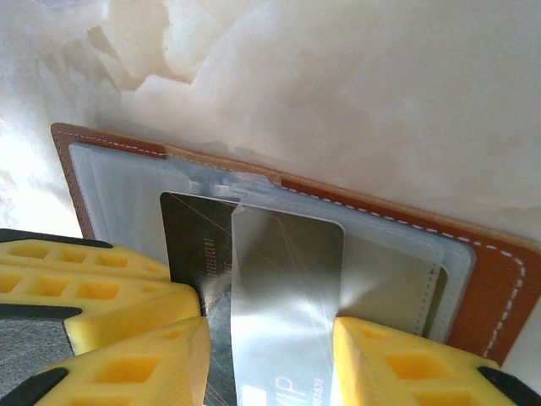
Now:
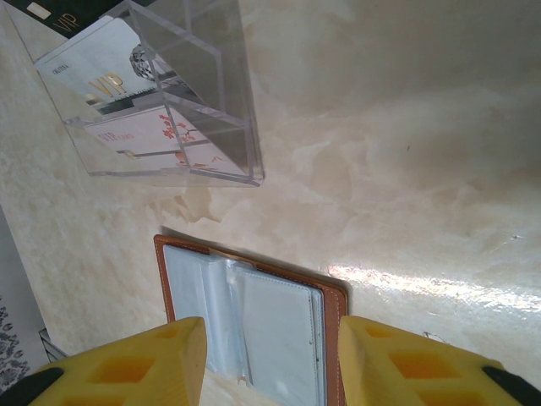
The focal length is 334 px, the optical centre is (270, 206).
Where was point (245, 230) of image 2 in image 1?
[255, 96]
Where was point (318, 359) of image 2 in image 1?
hidden
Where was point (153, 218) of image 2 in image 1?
[56, 91]
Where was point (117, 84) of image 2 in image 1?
out of view
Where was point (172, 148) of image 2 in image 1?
out of view
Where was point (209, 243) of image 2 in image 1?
[167, 136]
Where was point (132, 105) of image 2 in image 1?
out of view
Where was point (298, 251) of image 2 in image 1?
[408, 143]
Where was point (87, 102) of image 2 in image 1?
out of view
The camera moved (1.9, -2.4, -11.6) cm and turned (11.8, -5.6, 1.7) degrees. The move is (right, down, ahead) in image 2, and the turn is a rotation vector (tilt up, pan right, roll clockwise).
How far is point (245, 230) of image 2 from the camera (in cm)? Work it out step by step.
In image 1: (255, 96)
Lens distortion: small
With the camera's turn undone = (255, 96) rotated by (-11.8, 5.6, -1.7) degrees = (286, 168)
Shift in y = 168 - 230 = -62 px
Pixels from centre = 168 - 206 = -38 px
Depth = (focal length * move down - pixels from centre * move ahead) / shift = (334 * (-2.4) - (-38) * (-11.6)) / (-62) = (-801.6 - 440.8) / (-62) = -1242.4 / (-62) = 20.0 cm
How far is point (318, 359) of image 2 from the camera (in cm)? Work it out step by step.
In image 1: hidden, so can't triangulate
Depth ≈ 18.6 cm
